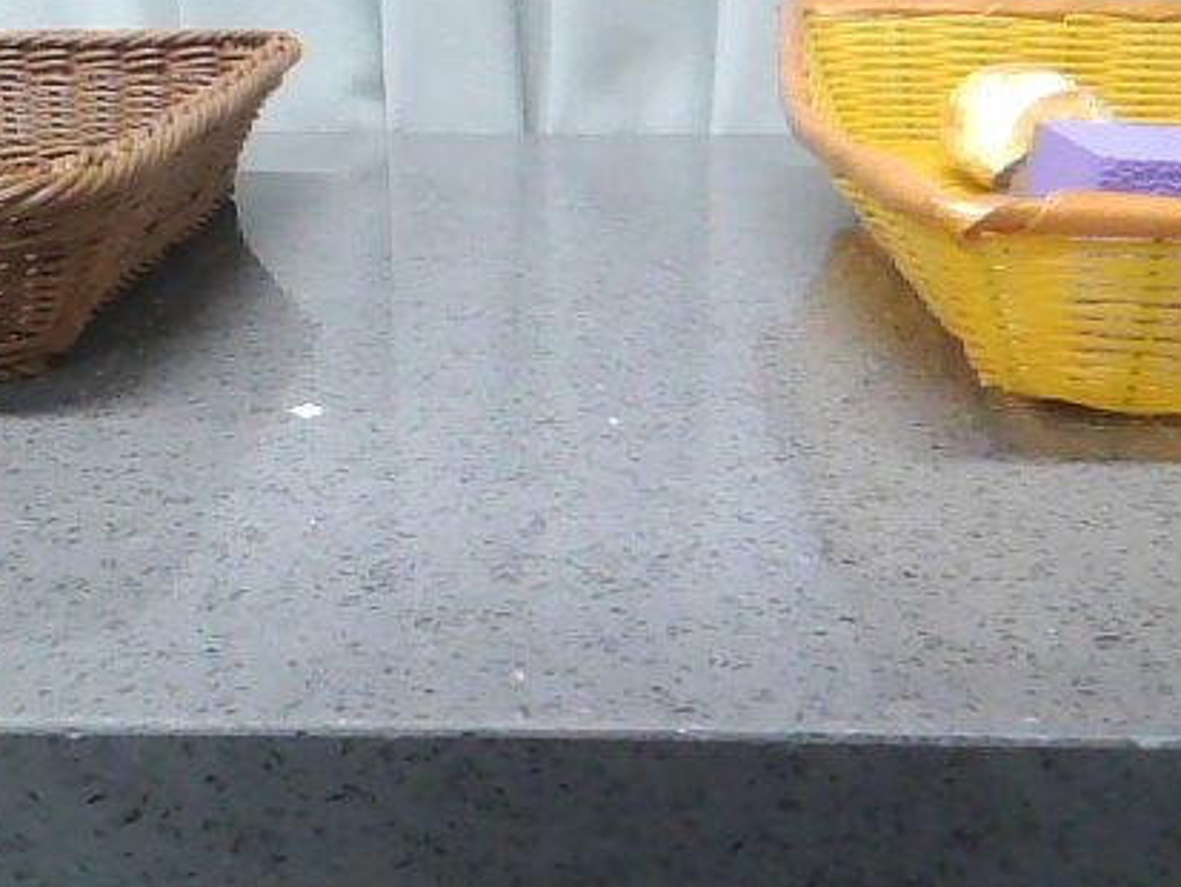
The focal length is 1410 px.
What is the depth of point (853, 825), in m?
0.256
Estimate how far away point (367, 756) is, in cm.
25.2
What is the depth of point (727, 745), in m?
0.250
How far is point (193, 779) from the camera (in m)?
0.255
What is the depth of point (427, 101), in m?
0.827
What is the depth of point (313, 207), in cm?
85.7
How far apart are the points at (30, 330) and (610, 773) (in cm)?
24.3
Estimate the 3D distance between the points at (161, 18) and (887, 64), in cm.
42.2
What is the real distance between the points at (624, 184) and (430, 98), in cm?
12.6
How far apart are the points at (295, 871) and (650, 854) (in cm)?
6.6
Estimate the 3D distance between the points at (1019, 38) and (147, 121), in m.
0.416
